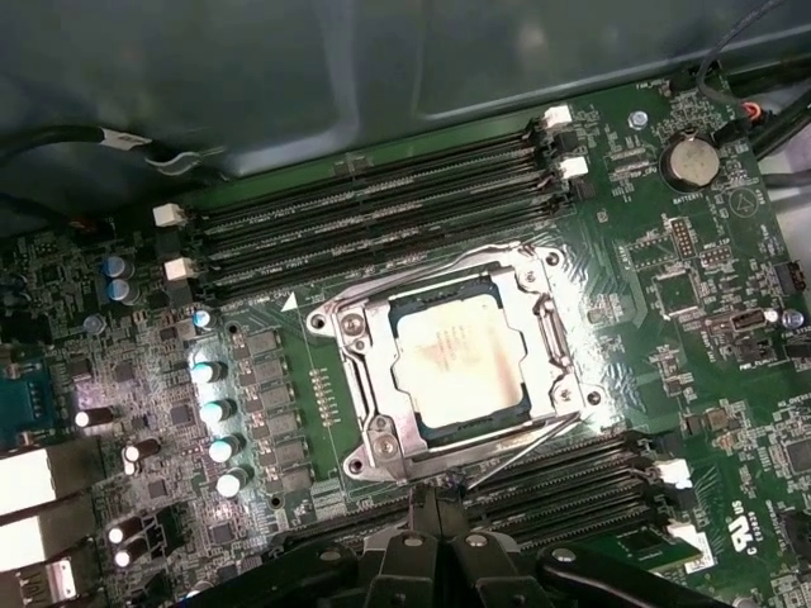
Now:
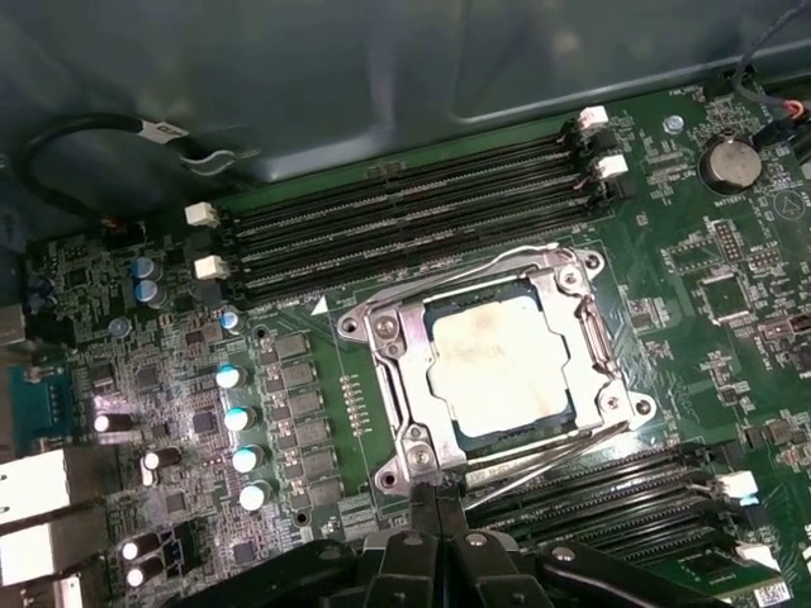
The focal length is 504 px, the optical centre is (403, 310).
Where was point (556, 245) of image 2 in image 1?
[518, 243]
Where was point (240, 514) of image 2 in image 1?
[218, 499]
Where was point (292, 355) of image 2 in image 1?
[263, 351]
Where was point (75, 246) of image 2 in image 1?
[45, 242]
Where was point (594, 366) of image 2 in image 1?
[550, 361]
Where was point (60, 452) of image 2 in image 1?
[43, 452]
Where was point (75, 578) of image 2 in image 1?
[66, 561]
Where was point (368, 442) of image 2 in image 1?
[336, 432]
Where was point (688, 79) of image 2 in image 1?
[655, 72]
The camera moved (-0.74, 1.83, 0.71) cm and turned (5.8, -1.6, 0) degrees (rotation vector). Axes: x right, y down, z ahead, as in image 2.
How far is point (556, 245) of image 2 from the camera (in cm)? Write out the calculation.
Same point in image 1: (518, 243)
Lens distortion: small
With the camera's turn undone = (518, 243) rotated by (-5.8, 1.6, 0) degrees = (532, 294)
Shift in y = 294 - 245 = 49 px
Pixels from centre = 294 - 310 = -16 px
Depth = (focal length · move down - pixels from centre · move ahead) / shift = (504 · 1.83 - (-16) · 0.71) / 49 = (922.32 - (-11.36)) / 49 = 933.68 / 49 = 19.1 cm
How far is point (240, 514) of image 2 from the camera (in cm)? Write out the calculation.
Same point in image 1: (218, 499)
Lens distortion: small
With the camera's turn undone = (218, 499) rotated by (-5.8, 1.6, 0) degrees = (226, 557)
Shift in y = 557 - 514 = 43 px
Pixels from centre = 557 - 310 = 247 px
Depth = (focal length · move down - pixels from centre · move ahead) / shift = (504 · 1.83 - 247 · 0.71) / 43 = (922.32 - 175.37) / 43 = 746.95 / 43 = 17.4 cm
